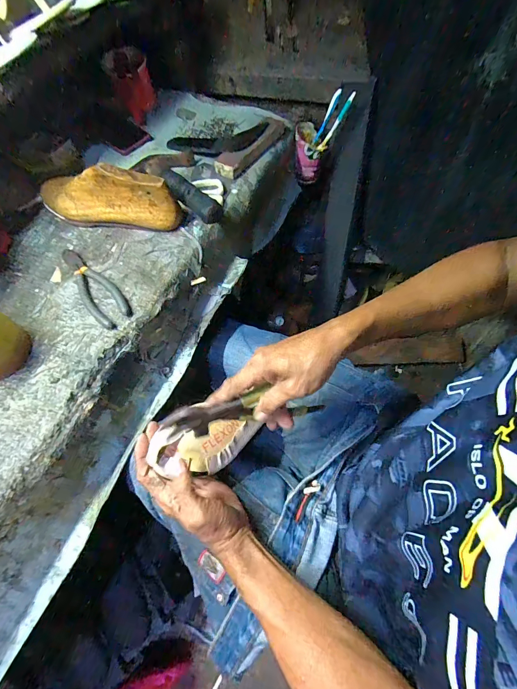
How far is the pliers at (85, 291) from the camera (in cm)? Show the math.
Opposite edges: (70, 249), (125, 317)
True size across the view ≈ 13.1 cm
Size in the image = √((125 − 70)² + (317 − 249)²) = 87 px
Focal length ≈ 320 px
Depth = focal length × true size ÷ size in the image = 320 × 13.1 ÷ 87 = 48.2 cm
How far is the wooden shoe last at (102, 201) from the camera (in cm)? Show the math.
Opposite edges: (39, 195), (180, 206)
True size across the view ≈ 22.7 cm
Size in the image = √((180 − 39)² + (206 − 195)²) = 141 px
Depth = focal length × true size ÷ size in the image = 320 × 22.7 ÷ 141 = 51.5 cm
